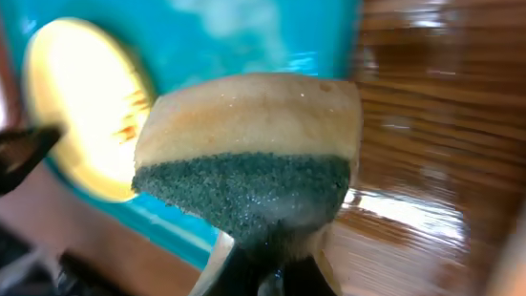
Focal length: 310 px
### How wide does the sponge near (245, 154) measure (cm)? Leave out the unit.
6.0

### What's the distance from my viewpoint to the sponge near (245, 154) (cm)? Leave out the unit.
7.5

